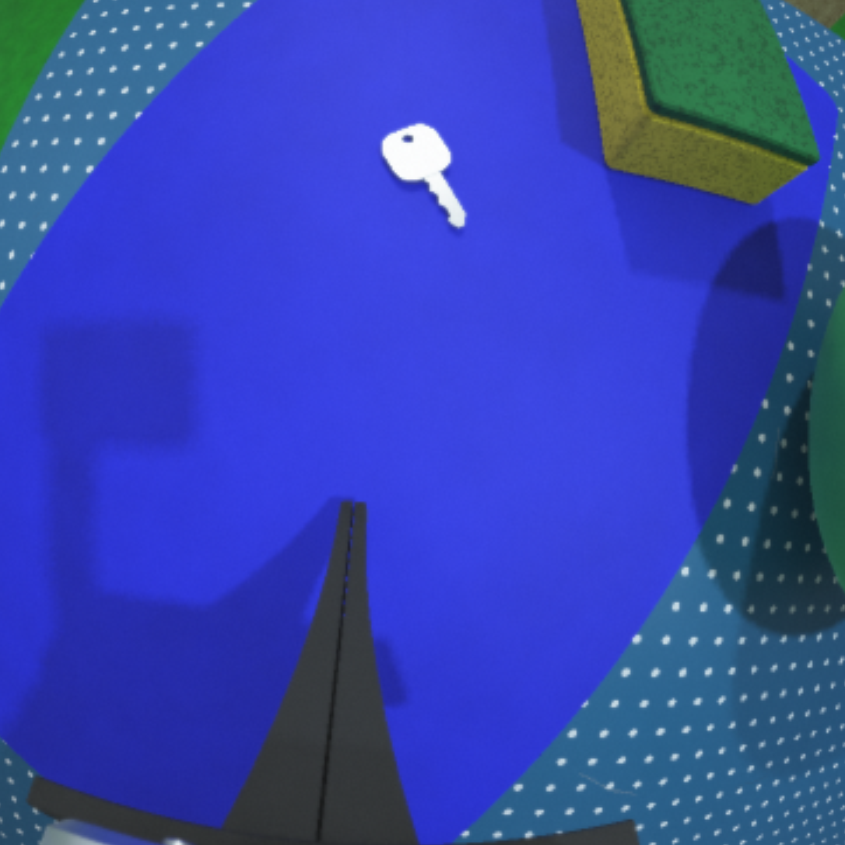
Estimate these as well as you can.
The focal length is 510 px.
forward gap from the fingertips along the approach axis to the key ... 0.060 m
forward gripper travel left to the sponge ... 0.046 m
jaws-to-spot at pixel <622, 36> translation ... 0.081 m right / 0.130 m up / 0.064 m forward
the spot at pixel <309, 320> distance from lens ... 0.143 m
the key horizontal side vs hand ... right
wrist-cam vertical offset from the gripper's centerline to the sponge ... 0.121 m up
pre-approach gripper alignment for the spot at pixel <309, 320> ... 0.014 m left / 0.038 m up
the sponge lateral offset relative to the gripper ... 0.096 m right
